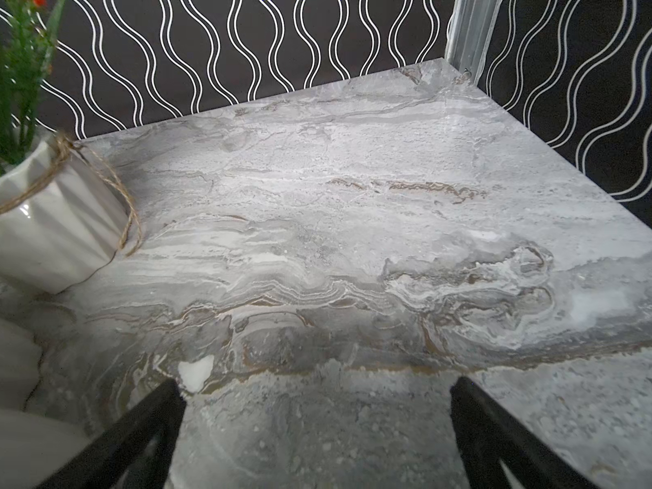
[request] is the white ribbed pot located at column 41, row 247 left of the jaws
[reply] Yes.
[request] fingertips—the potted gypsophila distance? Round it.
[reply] 8 inches.
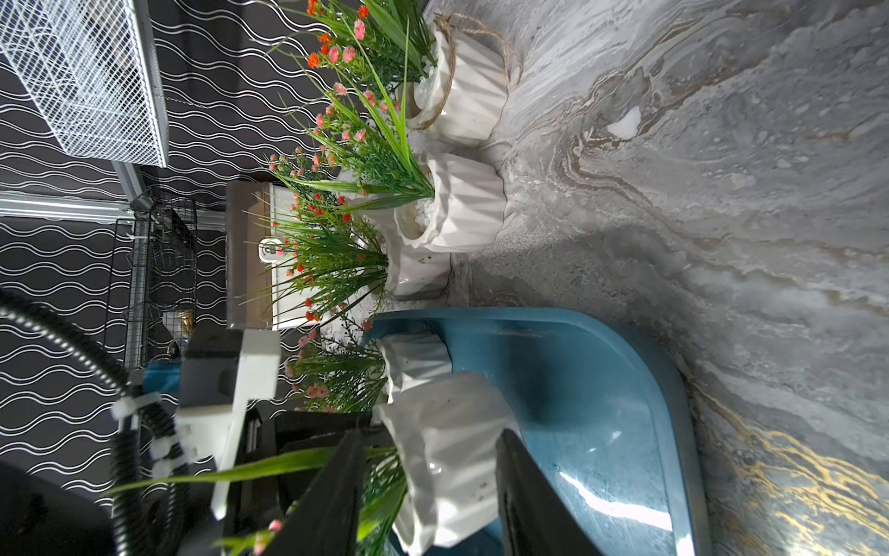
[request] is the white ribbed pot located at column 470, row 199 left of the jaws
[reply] No.
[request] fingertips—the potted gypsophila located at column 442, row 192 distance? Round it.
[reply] 8 inches.
